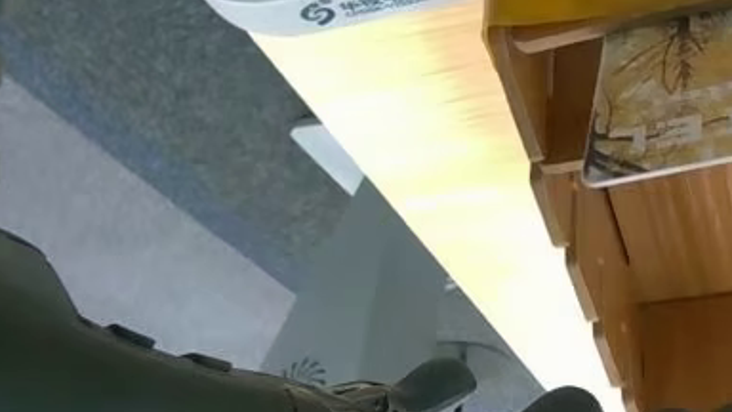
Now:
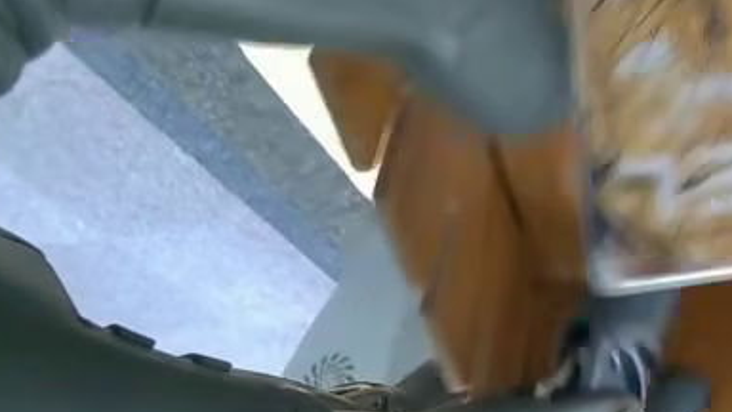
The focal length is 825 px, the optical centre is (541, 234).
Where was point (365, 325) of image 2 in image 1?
[331, 332]
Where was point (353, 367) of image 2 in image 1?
[324, 371]
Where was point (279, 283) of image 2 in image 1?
[233, 297]
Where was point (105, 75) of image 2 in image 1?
[45, 98]
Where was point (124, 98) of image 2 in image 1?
[66, 120]
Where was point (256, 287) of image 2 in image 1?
[209, 302]
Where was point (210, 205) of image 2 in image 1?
[159, 222]
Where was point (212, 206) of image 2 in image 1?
[161, 224]
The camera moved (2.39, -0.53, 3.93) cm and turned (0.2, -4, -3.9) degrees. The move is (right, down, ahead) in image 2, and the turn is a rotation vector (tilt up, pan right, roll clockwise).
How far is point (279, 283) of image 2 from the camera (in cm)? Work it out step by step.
Match in image 1: (233, 297)
Lens distortion: small
Without the rotation = (233, 297) rotated by (-0.2, 4, 3.9) degrees = (293, 280)
Shift in x = 293 - 279 = 14 px
Pixels from centre = 293 - 541 = -248 px
Depth = (focal length × move right - pixels from centre × move ahead) / shift = (825 × 2.39 - (-248) × 3.93) / 14 = (1971.75 - (-974.64)) / 14 = 2946.39 / 14 = 210.5 cm
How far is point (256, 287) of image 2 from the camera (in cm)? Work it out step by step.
Match in image 1: (209, 302)
Lens distortion: small
Without the rotation = (209, 302) rotated by (-0.2, 4, 3.9) degrees = (270, 283)
Shift in x = 270 - 256 = 14 px
Pixels from centre = 270 - 541 = -271 px
Depth = (focal length × move right - pixels from centre × move ahead) / shift = (825 × 2.39 - (-271) × 3.93) / 14 = (1971.75 - (-1065.03)) / 14 = 3036.78 / 14 = 216.9 cm
